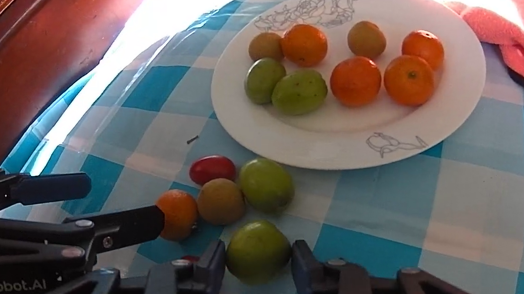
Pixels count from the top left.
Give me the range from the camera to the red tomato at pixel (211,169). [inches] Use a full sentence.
The distance between the lens and the red tomato at pixel (211,169) is 8.4 inches.
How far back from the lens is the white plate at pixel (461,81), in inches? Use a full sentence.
Along the camera's viewing axis, the white plate at pixel (461,81) is 7.3 inches out.
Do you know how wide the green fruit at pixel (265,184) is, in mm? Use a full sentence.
The width of the green fruit at pixel (265,184) is 35 millimeters.
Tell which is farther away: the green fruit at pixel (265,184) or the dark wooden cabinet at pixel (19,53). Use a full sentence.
Of the green fruit at pixel (265,184) and the dark wooden cabinet at pixel (19,53), the one with the larger depth is the dark wooden cabinet.
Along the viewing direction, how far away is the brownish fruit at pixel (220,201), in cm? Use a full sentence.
The range from the camera to the brownish fruit at pixel (220,201) is 19.2 centimeters.
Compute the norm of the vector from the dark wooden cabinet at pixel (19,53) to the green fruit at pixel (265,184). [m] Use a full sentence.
The actual distance between the dark wooden cabinet at pixel (19,53) and the green fruit at pixel (265,184) is close to 0.342 meters.
